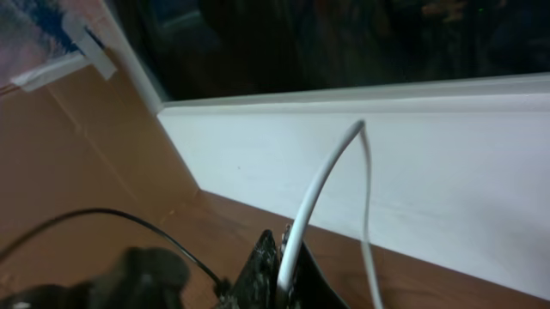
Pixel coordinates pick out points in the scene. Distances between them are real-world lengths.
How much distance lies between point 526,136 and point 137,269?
47.4 cm

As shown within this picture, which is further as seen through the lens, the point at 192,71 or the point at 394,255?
the point at 192,71

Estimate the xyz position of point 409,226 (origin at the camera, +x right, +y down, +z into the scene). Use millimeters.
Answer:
(273, 146, 552)

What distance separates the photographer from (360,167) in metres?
0.544

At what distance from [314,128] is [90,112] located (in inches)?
29.64

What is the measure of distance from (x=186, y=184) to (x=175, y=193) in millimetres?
52

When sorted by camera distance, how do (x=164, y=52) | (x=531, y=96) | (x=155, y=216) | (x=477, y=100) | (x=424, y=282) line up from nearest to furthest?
(x=531, y=96) < (x=477, y=100) < (x=424, y=282) < (x=164, y=52) < (x=155, y=216)

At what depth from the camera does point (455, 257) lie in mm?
530

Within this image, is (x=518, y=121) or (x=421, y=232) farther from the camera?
(x=421, y=232)

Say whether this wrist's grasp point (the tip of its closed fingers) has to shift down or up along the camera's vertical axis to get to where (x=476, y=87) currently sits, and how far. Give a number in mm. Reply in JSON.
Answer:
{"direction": "up", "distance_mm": 122}

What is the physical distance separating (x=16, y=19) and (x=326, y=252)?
106.6 centimetres

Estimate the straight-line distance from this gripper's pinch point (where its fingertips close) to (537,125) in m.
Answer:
0.406

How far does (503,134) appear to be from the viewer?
1.184 feet

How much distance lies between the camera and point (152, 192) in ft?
3.384

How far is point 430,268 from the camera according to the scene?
56.8cm

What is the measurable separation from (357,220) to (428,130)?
0.964 ft

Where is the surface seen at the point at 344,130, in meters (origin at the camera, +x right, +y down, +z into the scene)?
(0.133, -0.043, 0.519)

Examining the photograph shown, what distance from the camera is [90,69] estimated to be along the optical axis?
89.3cm

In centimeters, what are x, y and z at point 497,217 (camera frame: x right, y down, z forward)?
(35.1, 10.1, 43.1)

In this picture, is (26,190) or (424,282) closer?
(424,282)

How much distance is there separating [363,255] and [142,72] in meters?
0.930

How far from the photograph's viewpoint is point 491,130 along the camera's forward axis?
36.6 cm

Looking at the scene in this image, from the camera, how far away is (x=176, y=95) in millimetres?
1073

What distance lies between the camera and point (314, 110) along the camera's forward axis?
1.781 ft

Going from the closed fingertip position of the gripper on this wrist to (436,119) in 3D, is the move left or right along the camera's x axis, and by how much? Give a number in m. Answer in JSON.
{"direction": "right", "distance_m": 0.240}

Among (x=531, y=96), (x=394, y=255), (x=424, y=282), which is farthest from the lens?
(x=394, y=255)

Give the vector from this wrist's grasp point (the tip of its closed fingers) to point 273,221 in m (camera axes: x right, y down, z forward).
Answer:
(0.004, 0.174, 0.754)
